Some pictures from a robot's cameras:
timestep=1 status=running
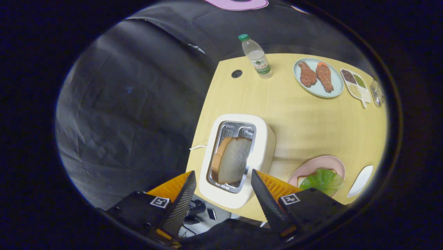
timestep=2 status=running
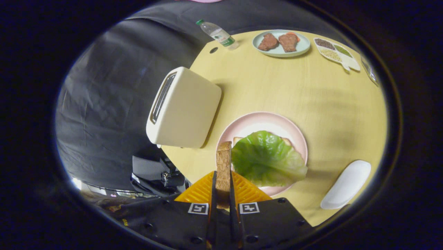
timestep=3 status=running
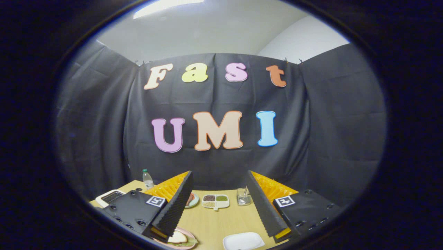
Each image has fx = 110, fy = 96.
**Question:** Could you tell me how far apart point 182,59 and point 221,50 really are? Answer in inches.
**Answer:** 58.1

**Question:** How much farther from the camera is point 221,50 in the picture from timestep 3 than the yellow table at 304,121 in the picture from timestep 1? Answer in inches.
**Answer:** 60.5

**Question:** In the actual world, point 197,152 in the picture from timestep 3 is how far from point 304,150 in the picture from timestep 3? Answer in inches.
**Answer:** 37.2

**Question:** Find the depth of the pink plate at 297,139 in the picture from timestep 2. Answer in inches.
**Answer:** 7.4

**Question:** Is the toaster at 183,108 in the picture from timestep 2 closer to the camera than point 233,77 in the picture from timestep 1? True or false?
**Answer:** True.

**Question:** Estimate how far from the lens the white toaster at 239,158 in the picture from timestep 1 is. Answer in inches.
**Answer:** 7.6

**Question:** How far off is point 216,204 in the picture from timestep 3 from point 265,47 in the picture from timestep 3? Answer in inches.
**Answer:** 105.4

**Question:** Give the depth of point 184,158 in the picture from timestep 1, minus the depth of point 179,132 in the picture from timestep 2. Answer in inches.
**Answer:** 20.8

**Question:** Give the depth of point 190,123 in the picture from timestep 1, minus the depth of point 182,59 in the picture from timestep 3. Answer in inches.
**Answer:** -5.1

